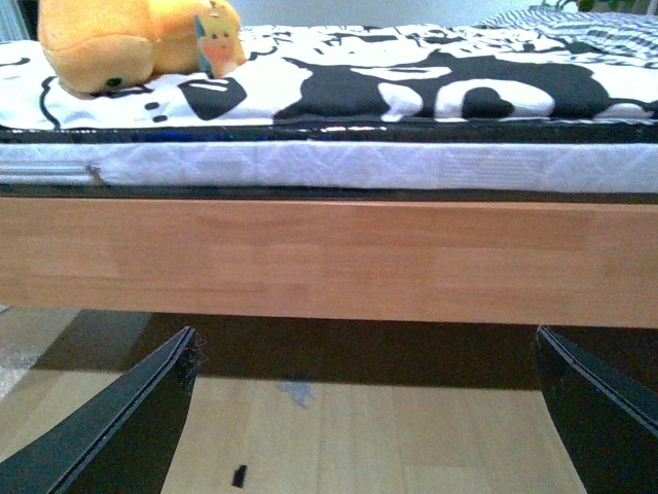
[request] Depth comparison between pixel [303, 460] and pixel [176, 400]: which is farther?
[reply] pixel [303, 460]
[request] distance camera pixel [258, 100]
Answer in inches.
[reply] 17 inches
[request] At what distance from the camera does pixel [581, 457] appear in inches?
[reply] 3 inches
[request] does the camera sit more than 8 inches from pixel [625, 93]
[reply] yes
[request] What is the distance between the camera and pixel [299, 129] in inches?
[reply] 16 inches
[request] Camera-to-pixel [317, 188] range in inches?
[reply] 17 inches
